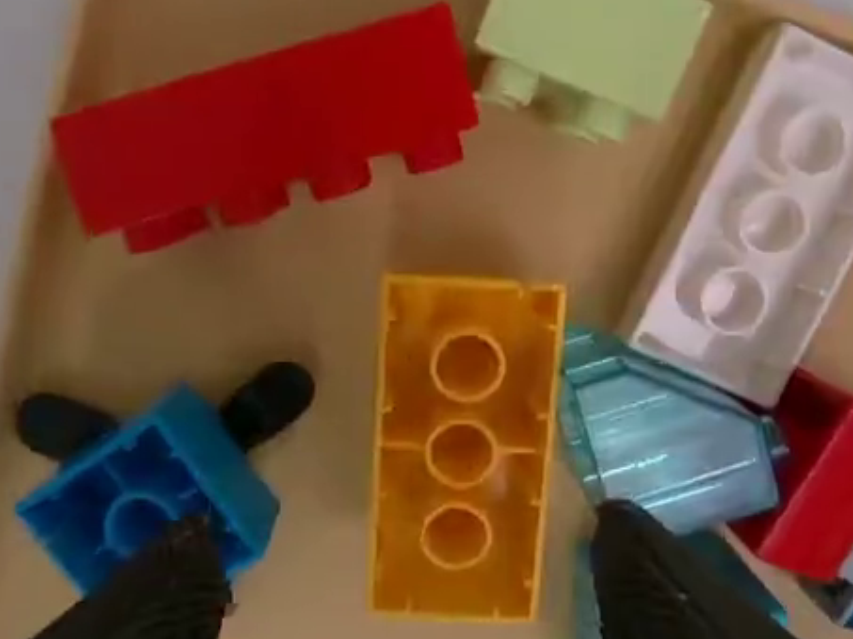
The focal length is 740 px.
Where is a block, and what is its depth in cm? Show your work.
Location: (469, 345)
Opposite edges: (454, 619), (474, 280)
Span in the image = √((474 - 454)² + (619 - 280)²) = 340 px
Real span ≈ 6.4 cm
Distance from the camera = focal length × real span / span in the image = 740 × 6.4 / 340 = 13.9 cm
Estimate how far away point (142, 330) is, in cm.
15.4
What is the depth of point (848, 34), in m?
0.137
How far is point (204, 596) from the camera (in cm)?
8.6
